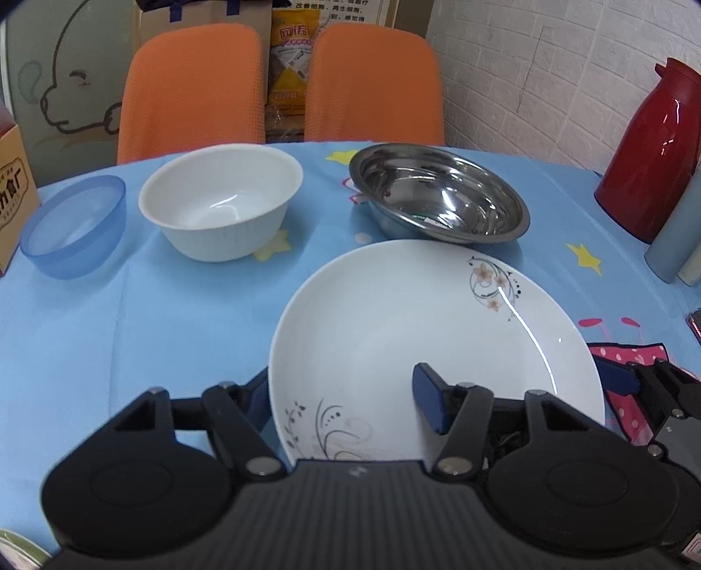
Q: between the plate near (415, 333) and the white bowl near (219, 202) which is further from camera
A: the white bowl
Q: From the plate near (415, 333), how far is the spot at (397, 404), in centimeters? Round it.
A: 5 centimetres
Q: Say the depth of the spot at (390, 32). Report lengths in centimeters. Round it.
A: 64 centimetres
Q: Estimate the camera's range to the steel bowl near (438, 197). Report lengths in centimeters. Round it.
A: 27 centimetres
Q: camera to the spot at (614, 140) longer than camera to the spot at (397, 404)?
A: yes
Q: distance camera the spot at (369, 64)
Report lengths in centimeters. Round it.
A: 66 centimetres
